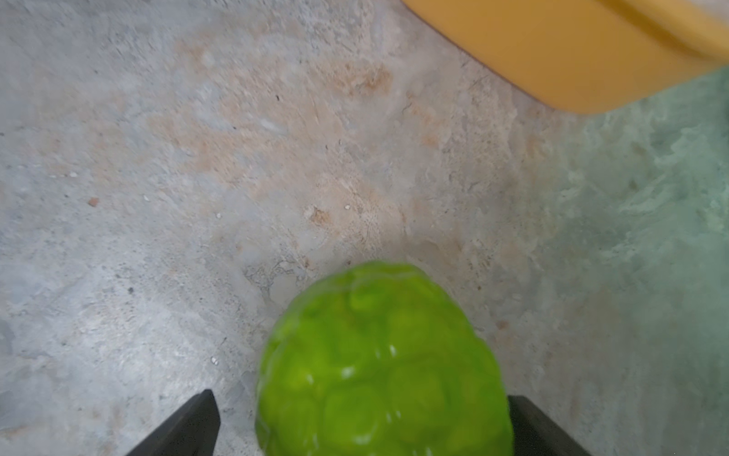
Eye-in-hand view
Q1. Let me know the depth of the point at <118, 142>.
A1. 12.1 cm

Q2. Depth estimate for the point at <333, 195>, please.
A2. 13.4 cm

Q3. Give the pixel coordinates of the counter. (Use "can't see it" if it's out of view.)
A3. <123, 182>

